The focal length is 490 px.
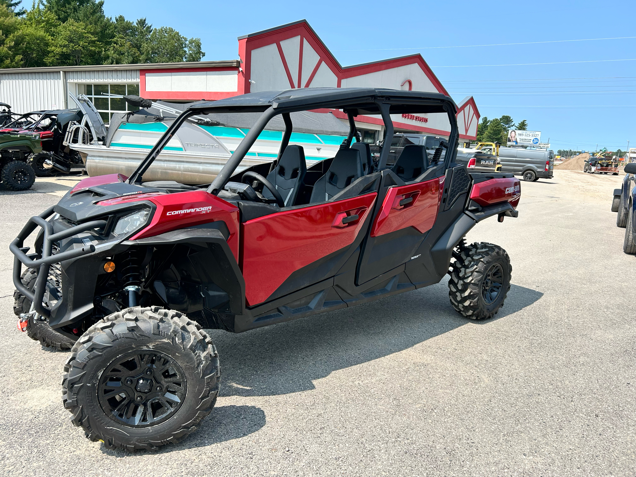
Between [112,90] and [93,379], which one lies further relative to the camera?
[112,90]

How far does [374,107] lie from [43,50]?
50.3m

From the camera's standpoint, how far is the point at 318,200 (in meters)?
4.12

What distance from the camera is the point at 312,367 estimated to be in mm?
3590

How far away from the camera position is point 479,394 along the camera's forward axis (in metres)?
3.31

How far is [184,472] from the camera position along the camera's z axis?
2.41 metres

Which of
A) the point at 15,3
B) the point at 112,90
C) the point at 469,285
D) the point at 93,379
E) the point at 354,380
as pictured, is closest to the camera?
the point at 93,379

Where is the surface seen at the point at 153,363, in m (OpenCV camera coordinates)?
(-0.87, 0.66, 2.58)

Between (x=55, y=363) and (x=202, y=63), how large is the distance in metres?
18.1

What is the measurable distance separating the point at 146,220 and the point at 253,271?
75 cm

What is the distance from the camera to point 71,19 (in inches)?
2060

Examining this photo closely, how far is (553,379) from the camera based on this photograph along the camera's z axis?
3588mm

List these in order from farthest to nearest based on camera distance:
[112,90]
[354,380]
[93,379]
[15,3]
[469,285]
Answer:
[15,3] → [112,90] → [469,285] → [354,380] → [93,379]

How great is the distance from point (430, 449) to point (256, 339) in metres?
1.79

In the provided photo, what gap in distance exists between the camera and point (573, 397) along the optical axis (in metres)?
3.34

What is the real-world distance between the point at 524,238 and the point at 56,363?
8232 mm

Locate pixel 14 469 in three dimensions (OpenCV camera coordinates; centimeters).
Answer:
(-146, 111, 235)

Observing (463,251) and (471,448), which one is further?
(463,251)

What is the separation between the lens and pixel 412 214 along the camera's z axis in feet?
13.1

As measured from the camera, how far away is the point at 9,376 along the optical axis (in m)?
3.21

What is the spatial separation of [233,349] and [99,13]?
71209mm

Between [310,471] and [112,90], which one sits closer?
[310,471]

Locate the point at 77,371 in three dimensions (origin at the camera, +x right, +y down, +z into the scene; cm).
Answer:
(-118, 65, 238)
